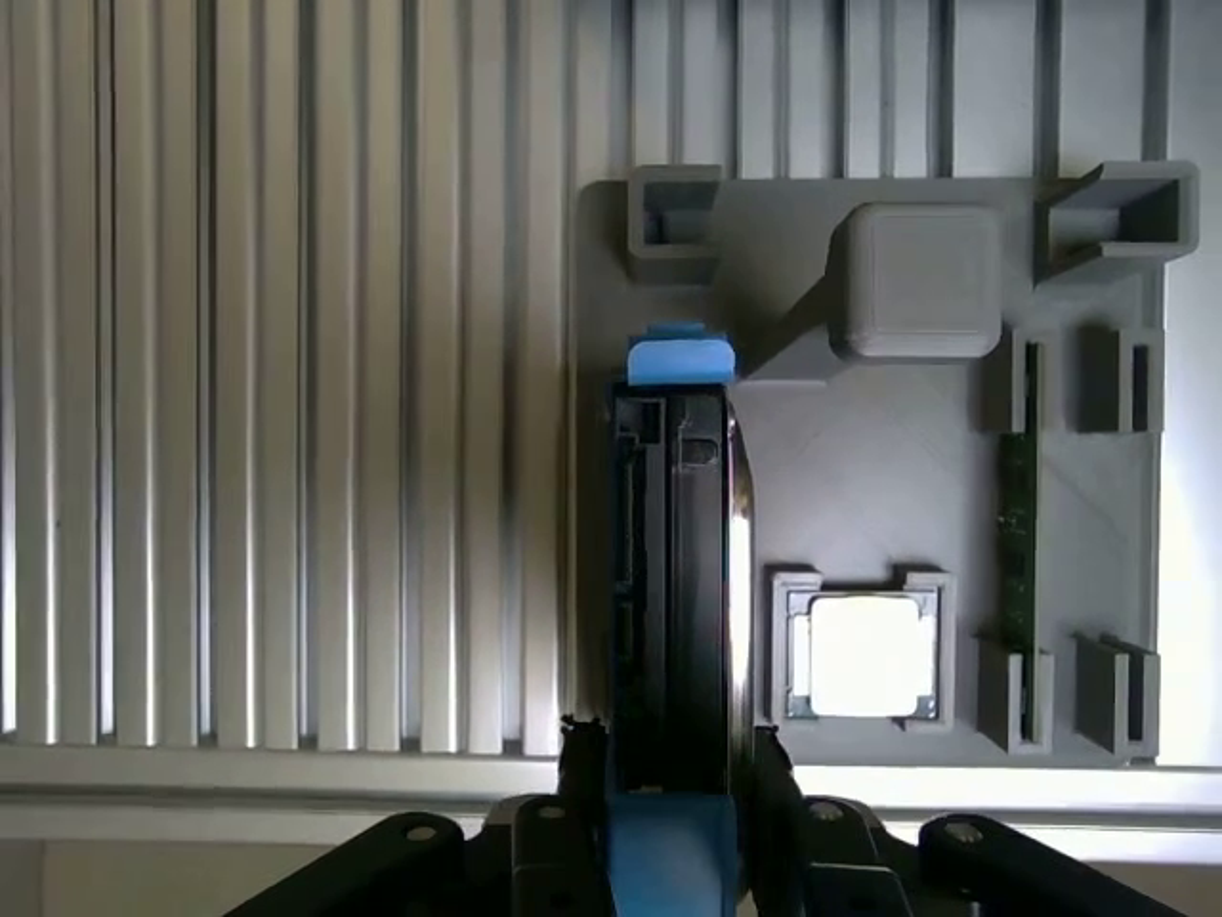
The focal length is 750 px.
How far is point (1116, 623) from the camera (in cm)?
27.2
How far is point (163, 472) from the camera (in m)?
0.290
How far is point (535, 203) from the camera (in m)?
0.283
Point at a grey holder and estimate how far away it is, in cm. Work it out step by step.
Position in the image: (1121, 220)
Opposite edges: (1116, 163), (1116, 279)
Span in pixels = 279 - 163 = 116 px
True span ≈ 3.8 cm
Distance = focal length * true span / span in pixels = 750 * 3.8 / 116 = 24.6 cm
